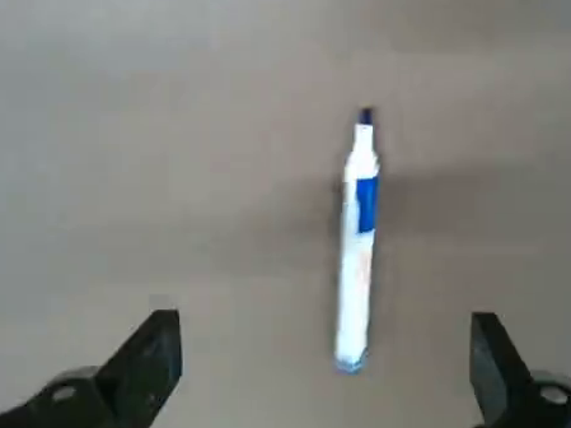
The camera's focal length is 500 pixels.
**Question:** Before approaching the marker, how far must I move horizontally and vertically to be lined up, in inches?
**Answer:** Right 0.3 inches / up 0.0 inches

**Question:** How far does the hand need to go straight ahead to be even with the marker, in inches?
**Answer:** 3.3 inches

